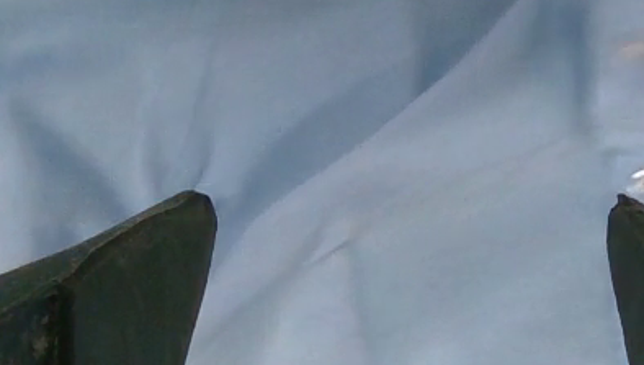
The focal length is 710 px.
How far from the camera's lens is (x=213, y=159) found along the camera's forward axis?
0.857ft

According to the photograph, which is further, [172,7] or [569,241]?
[569,241]

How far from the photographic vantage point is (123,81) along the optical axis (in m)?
0.253

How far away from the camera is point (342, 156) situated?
0.263m

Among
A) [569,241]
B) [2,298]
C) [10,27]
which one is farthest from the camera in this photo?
[569,241]

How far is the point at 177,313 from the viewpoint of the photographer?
0.448 feet

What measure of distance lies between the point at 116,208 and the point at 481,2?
150 millimetres

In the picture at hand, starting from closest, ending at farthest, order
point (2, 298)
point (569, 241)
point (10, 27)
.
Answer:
point (2, 298)
point (10, 27)
point (569, 241)

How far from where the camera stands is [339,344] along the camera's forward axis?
269 millimetres

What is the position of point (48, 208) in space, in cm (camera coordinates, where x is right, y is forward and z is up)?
(-9.3, 26.3, -0.8)

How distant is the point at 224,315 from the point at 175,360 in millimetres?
136

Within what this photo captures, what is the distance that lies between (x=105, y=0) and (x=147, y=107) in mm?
38

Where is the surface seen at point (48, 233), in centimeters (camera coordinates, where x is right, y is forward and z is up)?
(-9.3, 26.5, -1.7)

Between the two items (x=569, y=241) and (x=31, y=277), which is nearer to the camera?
(x=31, y=277)

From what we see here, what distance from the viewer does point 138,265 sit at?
0.390 feet

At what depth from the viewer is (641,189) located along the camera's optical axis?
0.890 feet

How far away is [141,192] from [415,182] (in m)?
0.098

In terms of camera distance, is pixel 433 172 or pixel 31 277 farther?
pixel 433 172

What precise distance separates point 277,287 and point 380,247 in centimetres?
4.0

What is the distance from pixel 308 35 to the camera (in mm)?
253

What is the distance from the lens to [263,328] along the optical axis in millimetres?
264

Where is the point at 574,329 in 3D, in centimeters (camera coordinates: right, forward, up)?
(10.4, 28.2, -6.1)

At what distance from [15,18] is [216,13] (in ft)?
0.211
